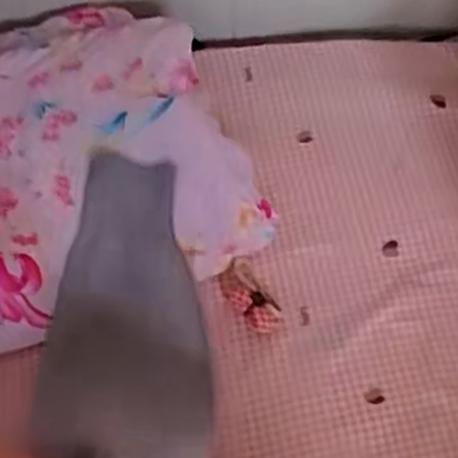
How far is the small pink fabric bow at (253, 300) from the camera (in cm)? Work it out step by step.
Edges: (228, 266), (271, 331)
Real span ≈ 7.5 cm
Span in the image = sqrt((271 - 228)^2 + (331 - 266)^2) = 78 px
Focal length ≈ 820 px
Distance = focal length * real span / span in the image = 820 * 7.5 / 78 = 78.8 cm
